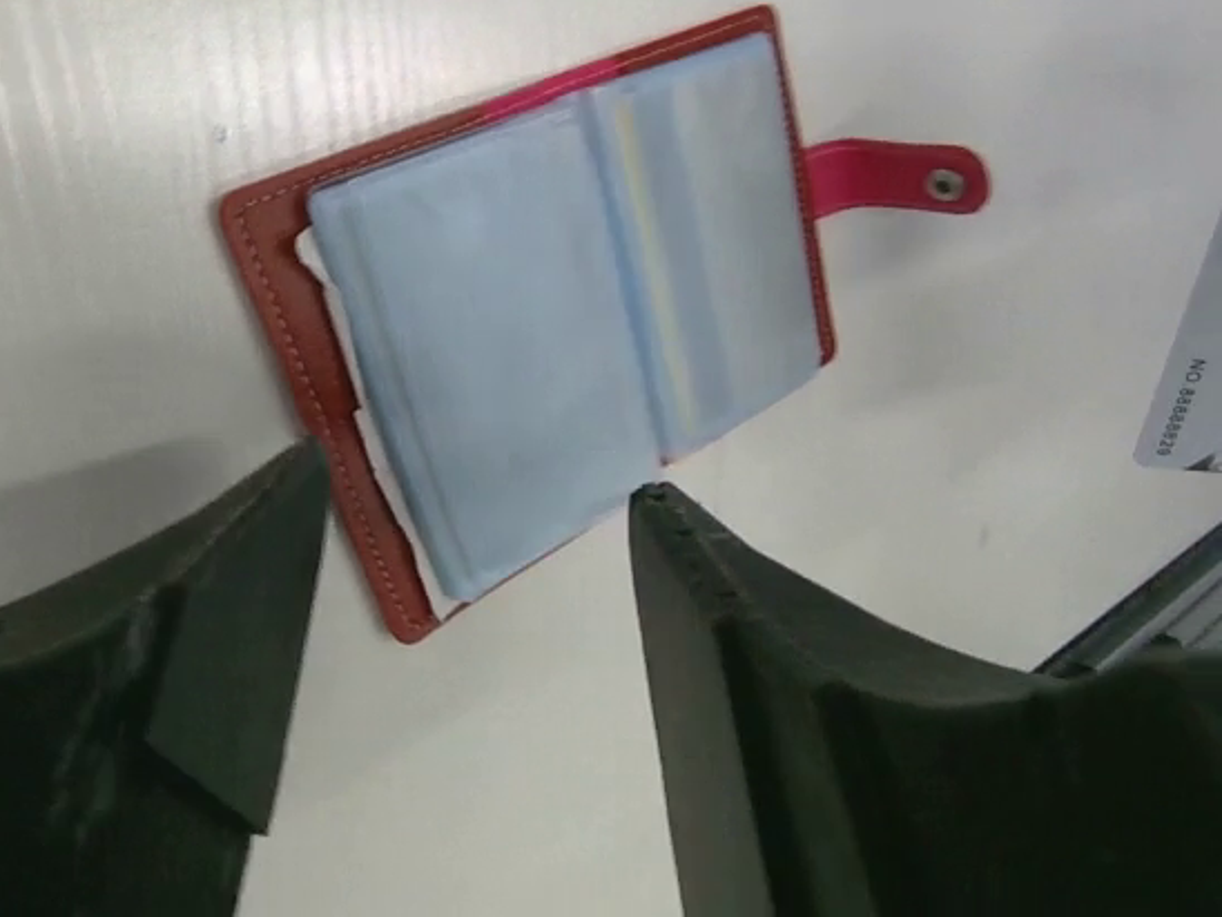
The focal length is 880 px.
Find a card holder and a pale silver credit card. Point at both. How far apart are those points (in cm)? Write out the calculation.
Card holder: at (540, 152), depth ≈ 18.8 cm
Pale silver credit card: at (1180, 438), depth ≈ 19.3 cm
Gap in the image plane ≈ 15.6 cm
Depth gap = 19.3 - 18.8 = 0.5 cm
Straight-line distance = sqrt(gap in the image plane^2 + depth gap^2) = sqrt(15.6^2 + 0.5^2) = 15.6 cm
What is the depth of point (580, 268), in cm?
19.9
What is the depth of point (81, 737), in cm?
6.7
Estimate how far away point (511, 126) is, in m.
0.18
